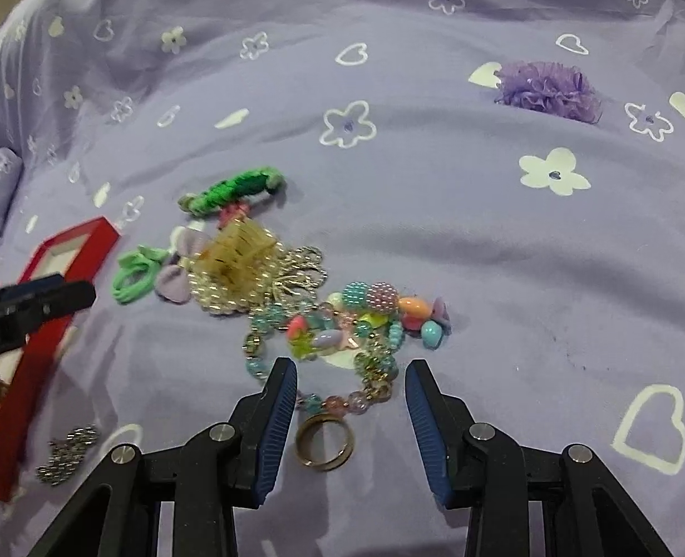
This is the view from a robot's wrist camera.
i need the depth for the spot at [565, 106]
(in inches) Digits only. 6.5
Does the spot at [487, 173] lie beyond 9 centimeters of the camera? yes
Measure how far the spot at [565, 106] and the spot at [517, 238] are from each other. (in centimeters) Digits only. 11.5
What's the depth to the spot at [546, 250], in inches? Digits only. 5.3
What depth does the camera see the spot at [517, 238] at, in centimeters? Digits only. 14.3
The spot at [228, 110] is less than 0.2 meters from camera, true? no
